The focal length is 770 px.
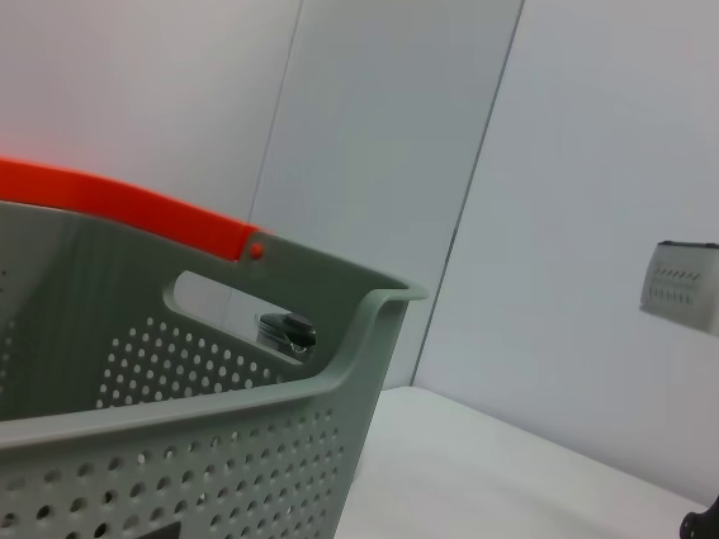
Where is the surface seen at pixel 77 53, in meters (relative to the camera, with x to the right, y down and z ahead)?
(-0.167, -0.128, 0.466)

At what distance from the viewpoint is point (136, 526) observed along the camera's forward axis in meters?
0.231

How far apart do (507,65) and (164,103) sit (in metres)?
0.526

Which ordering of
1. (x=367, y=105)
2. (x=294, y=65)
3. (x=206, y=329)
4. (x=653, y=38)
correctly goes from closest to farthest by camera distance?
(x=206, y=329) < (x=294, y=65) < (x=367, y=105) < (x=653, y=38)

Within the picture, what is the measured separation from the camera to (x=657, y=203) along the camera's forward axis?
848mm

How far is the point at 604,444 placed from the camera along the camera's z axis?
0.871 m

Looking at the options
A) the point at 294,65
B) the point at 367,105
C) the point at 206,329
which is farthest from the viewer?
the point at 367,105

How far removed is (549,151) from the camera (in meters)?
0.907

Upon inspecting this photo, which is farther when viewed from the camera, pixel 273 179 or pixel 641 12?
pixel 641 12

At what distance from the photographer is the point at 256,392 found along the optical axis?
0.845ft

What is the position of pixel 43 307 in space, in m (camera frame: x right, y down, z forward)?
(-0.191, 0.023, 0.470)

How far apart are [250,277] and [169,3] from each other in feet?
0.663

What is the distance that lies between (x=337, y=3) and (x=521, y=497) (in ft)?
1.505

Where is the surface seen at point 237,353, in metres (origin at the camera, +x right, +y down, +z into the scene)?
(-0.069, 0.048, 0.440)

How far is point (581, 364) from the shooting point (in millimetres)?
885

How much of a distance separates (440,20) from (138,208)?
44.7 centimetres

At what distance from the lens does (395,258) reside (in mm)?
854

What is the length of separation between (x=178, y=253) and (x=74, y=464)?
268 millimetres

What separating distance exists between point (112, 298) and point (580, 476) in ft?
1.758

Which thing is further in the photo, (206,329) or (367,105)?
(367,105)

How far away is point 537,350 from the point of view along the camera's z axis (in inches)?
35.83

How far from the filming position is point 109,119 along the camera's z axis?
0.496 meters

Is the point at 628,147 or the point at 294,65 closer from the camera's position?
the point at 294,65
